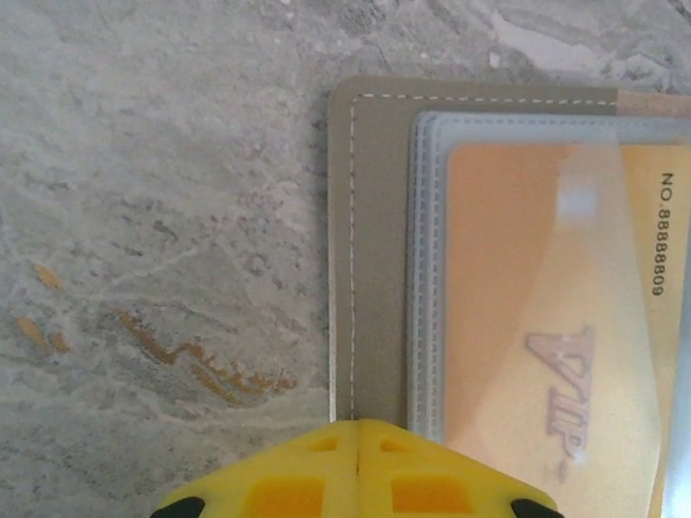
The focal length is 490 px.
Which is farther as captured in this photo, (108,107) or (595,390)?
(595,390)

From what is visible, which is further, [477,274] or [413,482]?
[477,274]

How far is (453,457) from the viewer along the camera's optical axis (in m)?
0.074

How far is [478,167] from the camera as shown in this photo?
8.8 cm

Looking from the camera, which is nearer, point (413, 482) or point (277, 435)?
point (413, 482)

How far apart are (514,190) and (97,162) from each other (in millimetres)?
72

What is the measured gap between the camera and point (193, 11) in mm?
79

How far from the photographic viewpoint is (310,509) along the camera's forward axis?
0.070 m

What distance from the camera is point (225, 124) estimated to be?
0.273 feet

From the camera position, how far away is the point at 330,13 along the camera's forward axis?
85 mm

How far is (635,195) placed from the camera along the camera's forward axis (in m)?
0.098

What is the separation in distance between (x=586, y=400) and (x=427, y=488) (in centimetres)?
4.9

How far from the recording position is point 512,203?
9.0cm

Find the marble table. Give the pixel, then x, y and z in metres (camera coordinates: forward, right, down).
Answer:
[131, 215], at (0.081, -0.035, -0.007)

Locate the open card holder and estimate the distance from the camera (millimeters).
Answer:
(369, 251), 90 millimeters

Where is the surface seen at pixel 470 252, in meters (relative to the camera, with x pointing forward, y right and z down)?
(0.090, 0.023, -0.001)

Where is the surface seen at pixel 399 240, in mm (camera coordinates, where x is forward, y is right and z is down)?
(91, 10, -3)

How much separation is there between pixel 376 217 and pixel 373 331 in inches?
0.84
